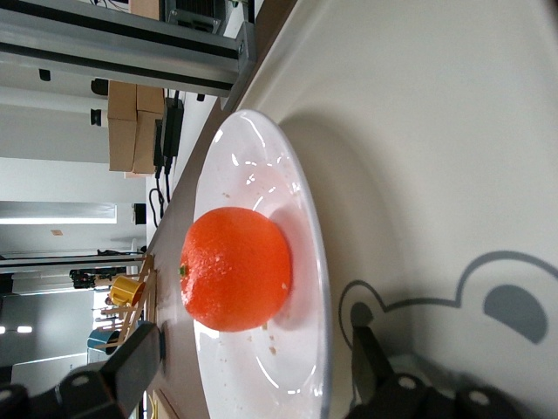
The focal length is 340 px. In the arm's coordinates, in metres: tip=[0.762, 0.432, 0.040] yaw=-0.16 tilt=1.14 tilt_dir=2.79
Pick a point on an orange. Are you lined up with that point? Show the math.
Orange: at (235, 259)
Going straight down, the gripper lands at: (320, 324)
Gap right in the image ≈ -0.015 m
Gap up in the image ≈ 0.036 m
Image right, in the arm's axes = (cos(yaw), sin(yaw)) = (cos(-0.16), sin(-0.16)) = (0.987, -0.159)
Image up, in the arm's axes = (-sin(yaw), cos(yaw)) = (0.159, 0.987)
Move = gap right * image right + gap up * image up = -0.015 * (0.987, -0.159) + 0.036 * (0.159, 0.987) = (-0.009, 0.038) m
Target = tip + move = (0.762, 0.432) + (-0.009, 0.038) = (0.753, 0.470) m
Length of the move = sqrt((-0.009)^2 + 0.038^2) = 0.039 m
Lined up (within 0.02 m)? 0.039 >= 0.02, so no
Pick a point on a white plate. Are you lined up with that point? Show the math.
White plate: at (268, 371)
Going straight down, the gripper lands at: (320, 324)
Gap right in the image ≈ -0.063 m
Gap up in the image ≈ -0.046 m
Image right, in the arm's axes = (cos(yaw), sin(yaw)) = (cos(-0.16), sin(-0.16)) = (0.987, -0.159)
Image up, in the arm's axes = (-sin(yaw), cos(yaw)) = (0.159, 0.987)
Move = gap right * image right + gap up * image up = -0.063 * (0.987, -0.159) + (-0.046) * (0.159, 0.987) = (-0.069, -0.035) m
Target = tip + move = (0.762, 0.432) + (-0.069, -0.035) = (0.693, 0.397) m
Length of the move = sqrt((-0.069)^2 + (-0.035)^2) = 0.077 m
Lined up (within 0.02 m)? 0.077 >= 0.02, so no
